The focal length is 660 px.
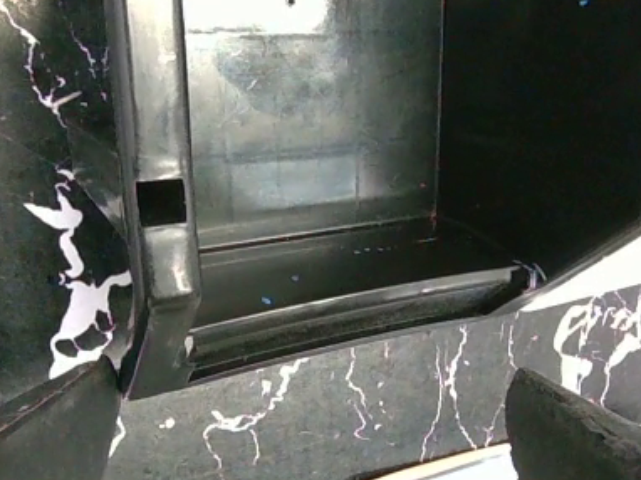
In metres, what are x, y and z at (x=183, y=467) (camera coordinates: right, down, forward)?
(-0.042, 0.070, 0.199)

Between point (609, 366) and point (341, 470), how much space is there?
0.429ft

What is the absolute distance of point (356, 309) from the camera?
159 millimetres

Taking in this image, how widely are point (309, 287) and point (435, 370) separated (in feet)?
0.307

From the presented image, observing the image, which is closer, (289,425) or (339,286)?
(339,286)

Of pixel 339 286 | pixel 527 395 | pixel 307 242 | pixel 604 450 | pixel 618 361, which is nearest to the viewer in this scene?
pixel 604 450

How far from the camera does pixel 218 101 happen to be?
0.177m

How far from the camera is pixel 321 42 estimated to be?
0.609 ft

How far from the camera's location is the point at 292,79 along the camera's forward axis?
0.605ft

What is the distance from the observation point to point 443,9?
0.200 metres

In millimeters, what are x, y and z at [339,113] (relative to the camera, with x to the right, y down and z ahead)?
(6, -36, 193)

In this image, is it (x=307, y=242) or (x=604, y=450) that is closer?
(x=604, y=450)

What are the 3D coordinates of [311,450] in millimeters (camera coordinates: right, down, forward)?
(-3, 72, 219)

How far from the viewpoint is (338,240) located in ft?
0.634

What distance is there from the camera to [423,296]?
0.167 m

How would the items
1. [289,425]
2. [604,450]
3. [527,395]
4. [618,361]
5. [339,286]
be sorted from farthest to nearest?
1. [618,361]
2. [289,425]
3. [339,286]
4. [527,395]
5. [604,450]

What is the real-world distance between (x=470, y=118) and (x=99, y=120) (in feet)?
0.343

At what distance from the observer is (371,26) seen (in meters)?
0.191

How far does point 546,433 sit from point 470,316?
0.211 ft

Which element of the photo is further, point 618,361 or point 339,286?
point 618,361

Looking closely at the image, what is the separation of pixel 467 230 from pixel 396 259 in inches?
1.40

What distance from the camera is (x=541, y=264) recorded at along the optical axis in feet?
0.599

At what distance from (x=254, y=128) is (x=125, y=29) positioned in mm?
89
